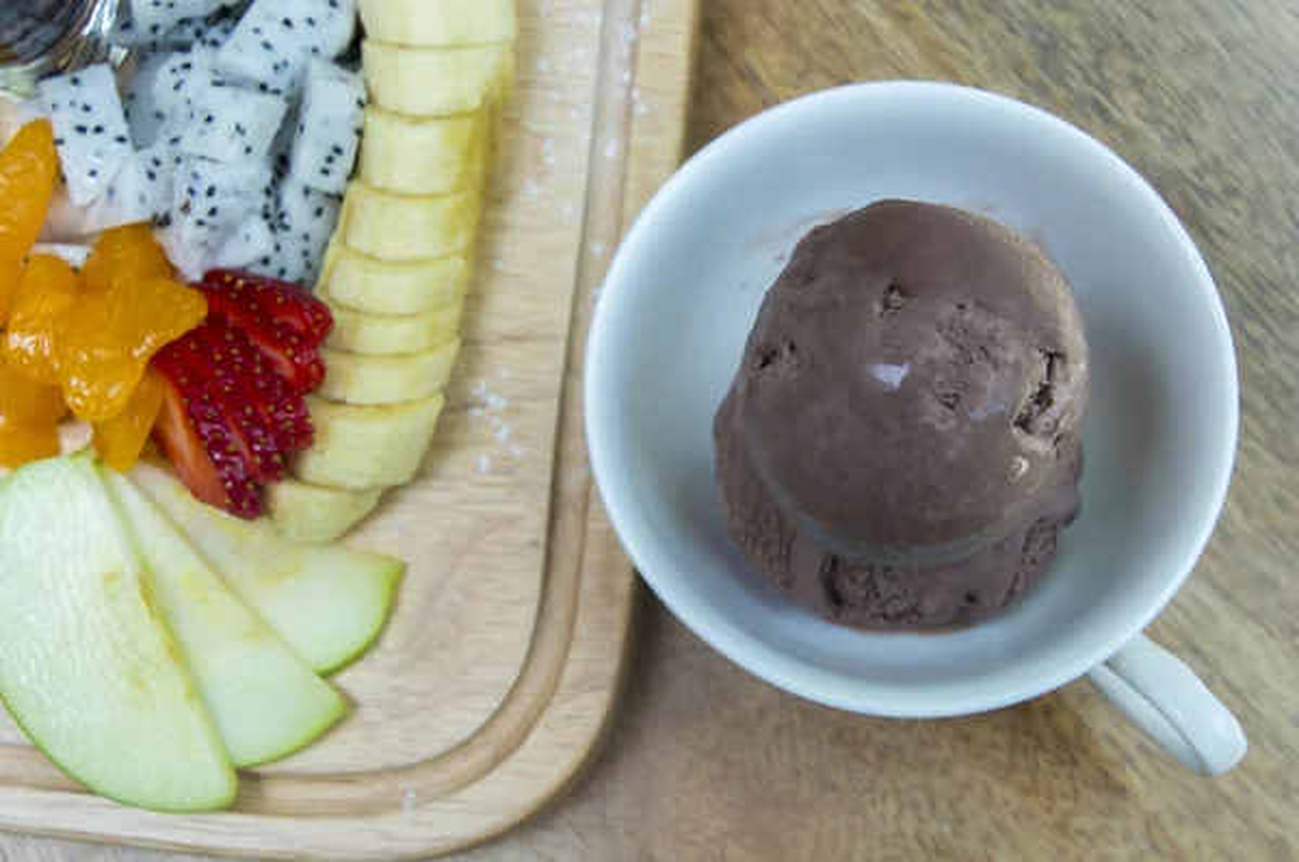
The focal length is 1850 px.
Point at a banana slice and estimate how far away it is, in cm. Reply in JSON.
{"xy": [366, 442], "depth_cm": 36.3}
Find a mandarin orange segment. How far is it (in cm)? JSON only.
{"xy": [120, 341], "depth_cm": 36.3}
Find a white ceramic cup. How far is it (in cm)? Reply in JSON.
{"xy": [1124, 434], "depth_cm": 33.0}
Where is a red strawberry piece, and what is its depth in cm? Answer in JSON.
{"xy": [202, 442], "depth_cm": 36.8}
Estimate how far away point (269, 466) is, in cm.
36.8
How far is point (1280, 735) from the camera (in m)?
0.36
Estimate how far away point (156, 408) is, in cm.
37.1
